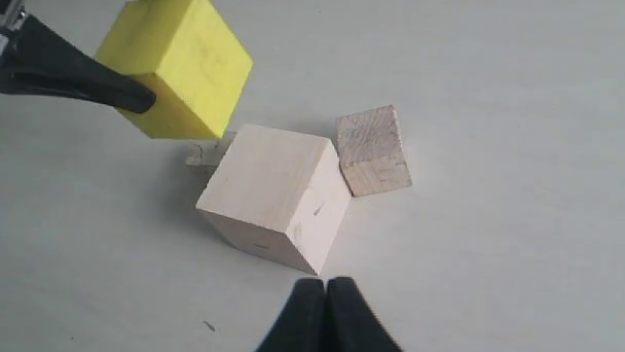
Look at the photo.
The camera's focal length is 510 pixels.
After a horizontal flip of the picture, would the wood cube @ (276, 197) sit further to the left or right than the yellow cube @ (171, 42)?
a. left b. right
a.
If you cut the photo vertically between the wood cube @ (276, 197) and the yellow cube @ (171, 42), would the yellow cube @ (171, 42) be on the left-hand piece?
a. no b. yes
b.
